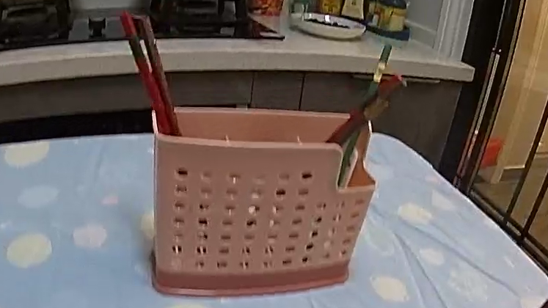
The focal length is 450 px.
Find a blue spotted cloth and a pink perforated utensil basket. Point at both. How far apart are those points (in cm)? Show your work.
Blue spotted cloth: at (52, 298), depth ~ 36.2 cm
Pink perforated utensil basket: at (257, 218), depth ~ 35.2 cm
Offset in the image plane ~ 18.7 cm
Depth offset = 36.2 - 35.2 = 1.0 cm
Straight-line distance = sqrt(offset in the image plane**2 + depth offset**2) = sqrt(18.7**2 + 1.0**2) = 18.7 cm
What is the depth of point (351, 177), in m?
0.399
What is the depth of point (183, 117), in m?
0.355
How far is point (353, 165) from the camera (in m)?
0.393
